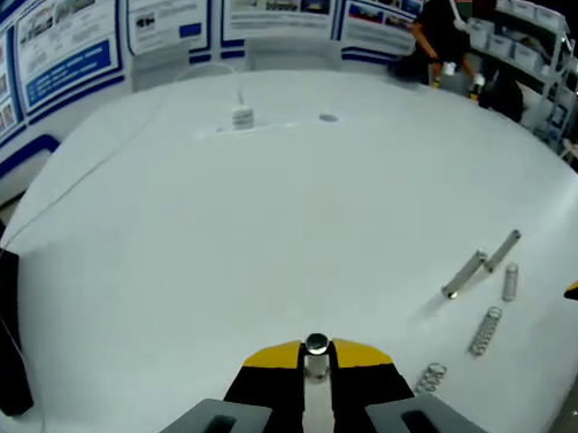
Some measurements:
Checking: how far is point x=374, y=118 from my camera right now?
48.4 cm
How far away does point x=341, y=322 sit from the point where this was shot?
16.8 cm
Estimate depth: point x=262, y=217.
24.7 cm
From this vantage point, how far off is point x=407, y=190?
29.4 cm
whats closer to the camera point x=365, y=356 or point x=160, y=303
point x=365, y=356
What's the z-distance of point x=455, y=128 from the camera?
54.3 cm
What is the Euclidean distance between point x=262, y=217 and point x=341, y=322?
13.0 cm
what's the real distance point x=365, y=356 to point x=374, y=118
51.0 cm
